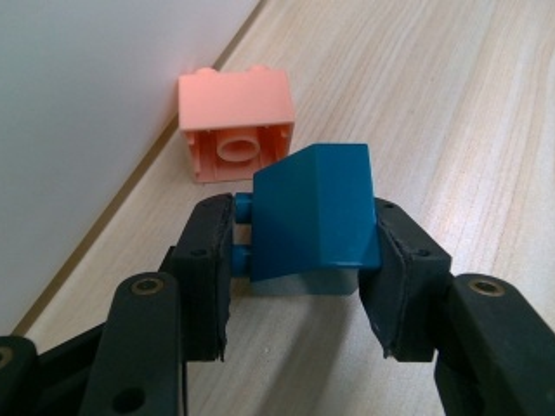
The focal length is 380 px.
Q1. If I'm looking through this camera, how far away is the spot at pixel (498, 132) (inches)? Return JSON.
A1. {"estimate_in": 5.8}

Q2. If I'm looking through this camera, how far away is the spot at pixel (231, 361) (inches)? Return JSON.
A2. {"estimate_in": 4.2}

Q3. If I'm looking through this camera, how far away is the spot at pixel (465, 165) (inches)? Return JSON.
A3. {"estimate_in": 5.5}

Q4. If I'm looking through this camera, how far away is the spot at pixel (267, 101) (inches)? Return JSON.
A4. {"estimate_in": 4.3}

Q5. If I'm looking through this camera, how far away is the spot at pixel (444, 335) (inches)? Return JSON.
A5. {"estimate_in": 2.9}

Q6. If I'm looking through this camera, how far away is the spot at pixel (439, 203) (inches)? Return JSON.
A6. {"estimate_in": 5.2}

